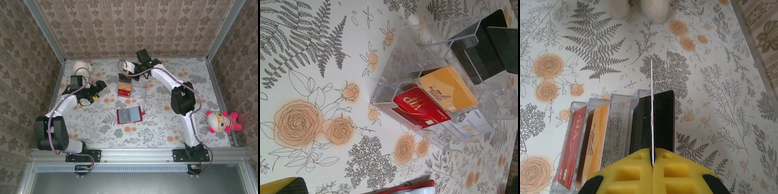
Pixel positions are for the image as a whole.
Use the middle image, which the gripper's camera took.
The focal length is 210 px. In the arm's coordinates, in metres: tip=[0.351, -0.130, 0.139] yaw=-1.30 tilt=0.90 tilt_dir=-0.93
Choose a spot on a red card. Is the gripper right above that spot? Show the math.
Red card: pixel (420, 108)
Going straight down, the gripper lands at: (294, 136)
Offset right in the image ≈ 0.128 m
Offset up in the image ≈ 0.010 m
Image right, in the arm's axes = (cos(yaw), sin(yaw)) = (cos(-1.30), sin(-1.30)) = (0.267, -0.964)
Image up, in the arm's axes = (-sin(yaw), cos(yaw)) = (0.964, 0.267)
Move = offset right * image right + offset up * image up = 0.128 * (0.267, -0.964) + 0.010 * (0.964, 0.267) = (0.044, -0.121) m
Goal = tip + move = (0.351, -0.130) + (0.044, -0.121) = (0.395, -0.251) m
Distance to move = sqrt(0.044^2 + (-0.121)^2) = 0.129 m
Lined up (within 0.02 m)? 0.129 >= 0.02, so no
